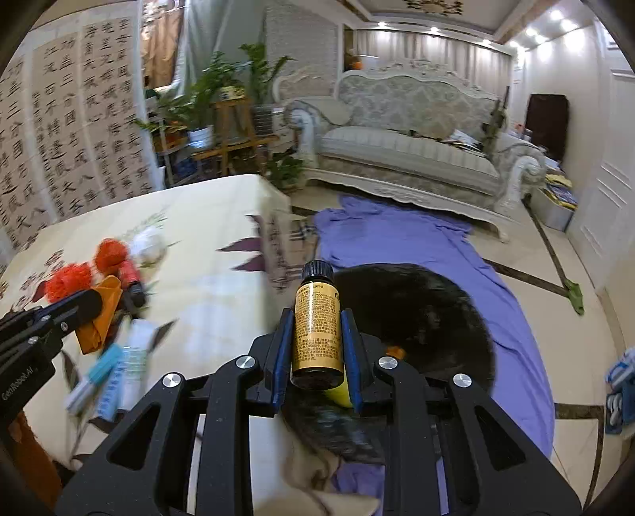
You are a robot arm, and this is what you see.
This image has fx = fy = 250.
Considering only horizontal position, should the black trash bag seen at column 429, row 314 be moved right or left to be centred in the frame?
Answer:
left
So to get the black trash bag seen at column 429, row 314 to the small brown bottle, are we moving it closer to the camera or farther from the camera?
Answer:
closer
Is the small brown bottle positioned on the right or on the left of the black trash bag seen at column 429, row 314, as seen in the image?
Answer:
left
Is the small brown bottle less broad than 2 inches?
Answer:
yep
